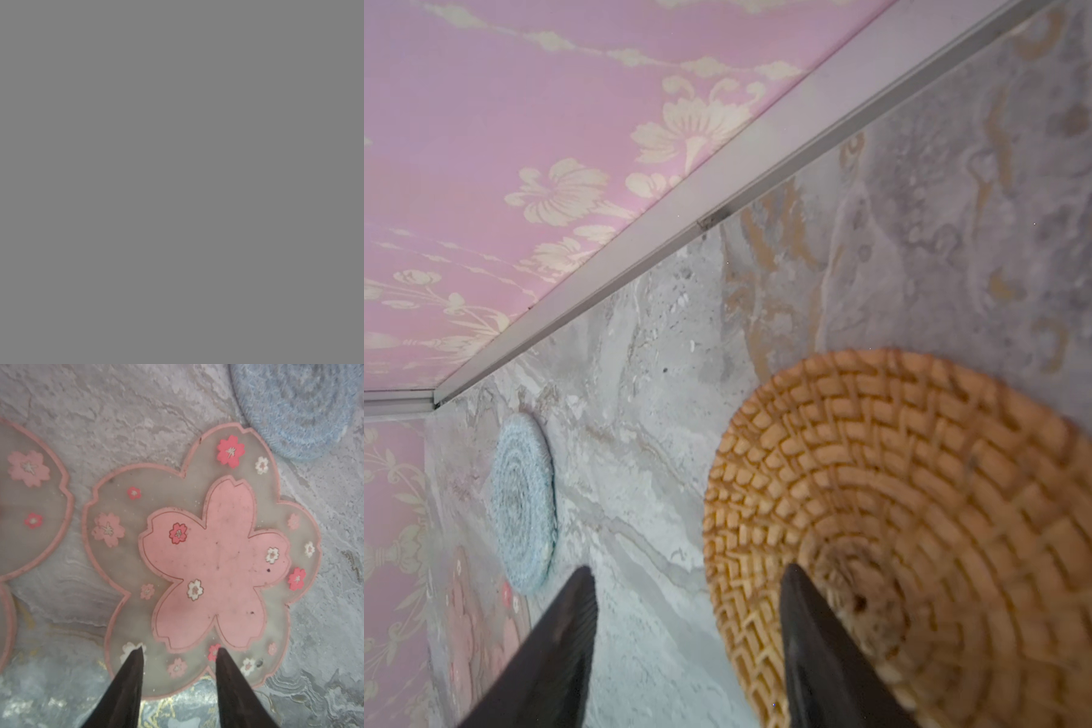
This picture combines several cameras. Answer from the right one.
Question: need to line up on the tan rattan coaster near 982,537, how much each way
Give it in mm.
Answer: 56 millimetres to the right / 25 millimetres up

